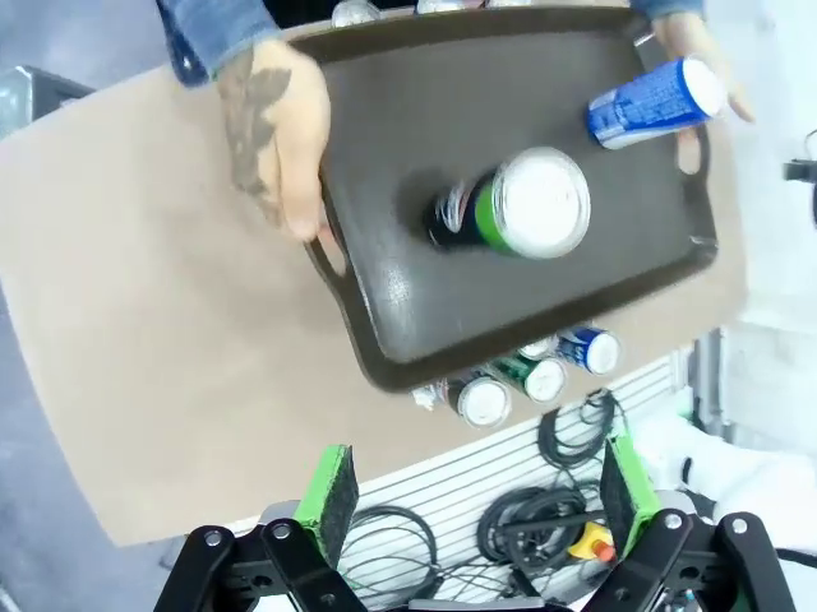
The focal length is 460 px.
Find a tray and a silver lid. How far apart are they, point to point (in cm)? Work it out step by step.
Tray: at (435, 315), depth ≈ 41.9 cm
Silver lid: at (483, 404), depth ≈ 46.1 cm
Difference across the image ≈ 10.5 cm
Depth difference = 46.1 − 41.9 = 4.2 cm
Distance = √(difference across the image² + depth difference²) = √(10.5² + 4.2²) = 11.3 cm
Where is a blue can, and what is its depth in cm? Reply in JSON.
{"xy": [591, 349], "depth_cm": 49.0}
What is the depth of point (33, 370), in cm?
46.6
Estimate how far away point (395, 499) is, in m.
0.775
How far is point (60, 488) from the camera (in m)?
1.266
